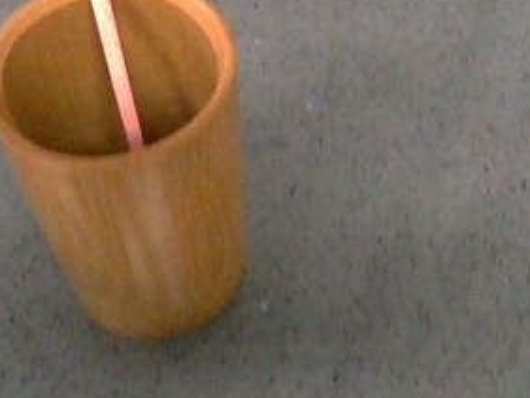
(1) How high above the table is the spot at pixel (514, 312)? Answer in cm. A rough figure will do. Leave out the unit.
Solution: 0
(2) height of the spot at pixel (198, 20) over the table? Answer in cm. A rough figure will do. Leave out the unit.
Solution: 13
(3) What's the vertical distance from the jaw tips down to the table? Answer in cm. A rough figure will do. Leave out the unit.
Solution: 21
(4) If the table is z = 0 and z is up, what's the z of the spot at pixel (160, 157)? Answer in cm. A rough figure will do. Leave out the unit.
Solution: 13
